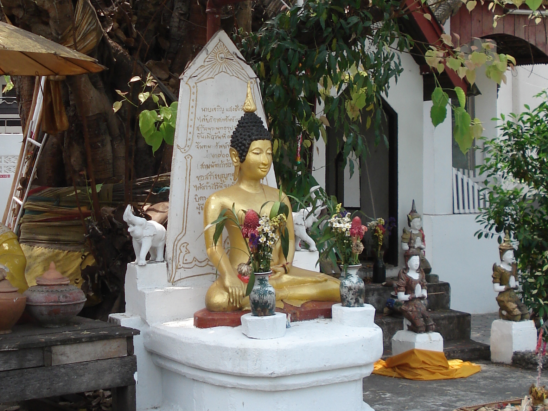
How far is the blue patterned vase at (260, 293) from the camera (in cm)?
471.1
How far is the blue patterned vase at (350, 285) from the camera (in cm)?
513.7
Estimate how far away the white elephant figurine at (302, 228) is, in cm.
577.0
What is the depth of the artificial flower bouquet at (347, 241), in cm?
525.0
